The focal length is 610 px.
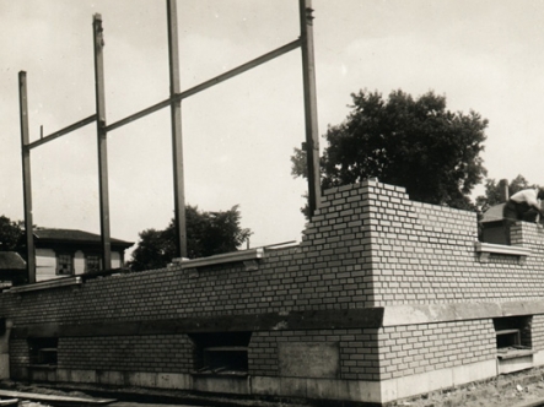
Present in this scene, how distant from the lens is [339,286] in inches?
298

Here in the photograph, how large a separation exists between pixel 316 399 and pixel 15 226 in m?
71.4

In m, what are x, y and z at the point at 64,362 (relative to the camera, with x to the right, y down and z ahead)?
(-4.13, 3.16, 12.61)

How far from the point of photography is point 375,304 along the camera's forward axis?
7214mm

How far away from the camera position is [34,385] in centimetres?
1317

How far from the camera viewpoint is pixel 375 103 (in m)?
42.9

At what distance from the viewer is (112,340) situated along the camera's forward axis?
11303 mm

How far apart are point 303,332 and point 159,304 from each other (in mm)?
3319

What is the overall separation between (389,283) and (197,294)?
3.41 metres

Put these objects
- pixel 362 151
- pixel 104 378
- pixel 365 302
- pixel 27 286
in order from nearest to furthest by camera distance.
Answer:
1. pixel 365 302
2. pixel 104 378
3. pixel 27 286
4. pixel 362 151

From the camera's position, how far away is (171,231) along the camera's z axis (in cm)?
6079

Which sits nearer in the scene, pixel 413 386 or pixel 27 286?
pixel 413 386

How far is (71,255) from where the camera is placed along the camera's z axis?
48.8 metres

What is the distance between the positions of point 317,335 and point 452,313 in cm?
197

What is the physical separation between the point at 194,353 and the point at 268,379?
175cm

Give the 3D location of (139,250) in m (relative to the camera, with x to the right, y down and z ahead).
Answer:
(-13.02, 4.62, 61.33)

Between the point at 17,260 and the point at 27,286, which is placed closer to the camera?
the point at 27,286

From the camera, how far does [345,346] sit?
24.3 feet

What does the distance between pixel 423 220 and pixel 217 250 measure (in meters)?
50.9

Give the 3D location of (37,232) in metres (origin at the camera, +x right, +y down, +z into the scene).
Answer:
(-19.13, 2.32, 51.21)

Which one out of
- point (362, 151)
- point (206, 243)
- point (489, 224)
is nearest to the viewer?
point (489, 224)

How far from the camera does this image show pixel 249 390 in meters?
8.59

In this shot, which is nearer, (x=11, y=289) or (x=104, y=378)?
(x=104, y=378)
